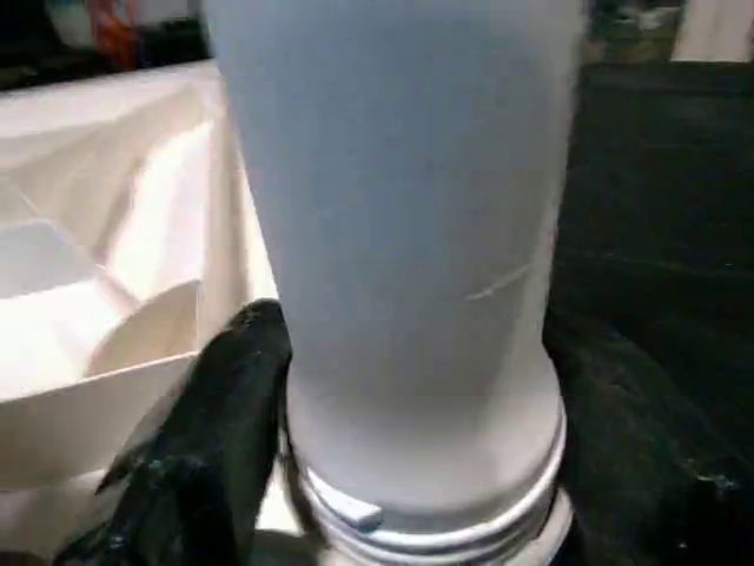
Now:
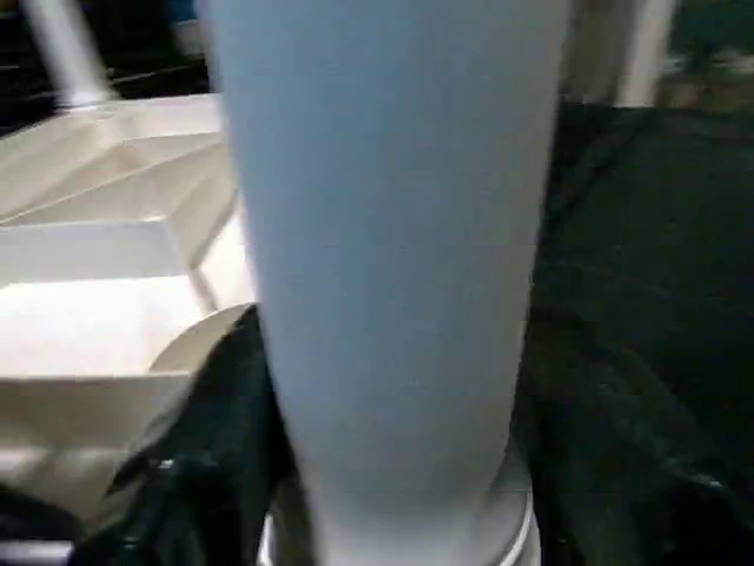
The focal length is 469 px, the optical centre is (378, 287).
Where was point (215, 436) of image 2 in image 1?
on the gripper
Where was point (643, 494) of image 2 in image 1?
on the gripper
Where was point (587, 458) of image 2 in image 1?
on the gripper
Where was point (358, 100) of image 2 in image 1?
out of view
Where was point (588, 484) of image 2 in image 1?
on the gripper
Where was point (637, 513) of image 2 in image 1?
on the gripper
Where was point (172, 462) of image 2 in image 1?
on the gripper
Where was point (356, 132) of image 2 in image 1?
out of view
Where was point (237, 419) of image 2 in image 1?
on the gripper
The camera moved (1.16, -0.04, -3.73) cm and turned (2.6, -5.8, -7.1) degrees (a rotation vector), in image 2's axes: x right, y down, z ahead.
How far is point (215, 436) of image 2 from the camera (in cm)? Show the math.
In image 1: it moves with the camera, so can't triangulate
Estimated depth ≈ 6.1 cm
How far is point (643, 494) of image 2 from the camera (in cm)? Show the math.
In image 1: it moves with the camera, so can't triangulate
Estimated depth ≈ 6.0 cm
